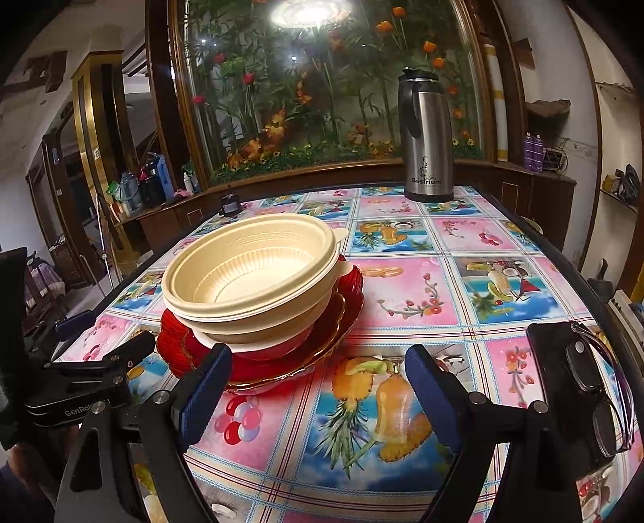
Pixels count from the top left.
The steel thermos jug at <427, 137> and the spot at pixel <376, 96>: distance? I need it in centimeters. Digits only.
96.9
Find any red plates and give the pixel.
<322, 342>
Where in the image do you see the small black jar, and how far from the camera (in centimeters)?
<230, 203>, 65.8 cm
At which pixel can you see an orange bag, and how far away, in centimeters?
no orange bag in view
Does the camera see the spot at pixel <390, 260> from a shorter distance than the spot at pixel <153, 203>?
yep
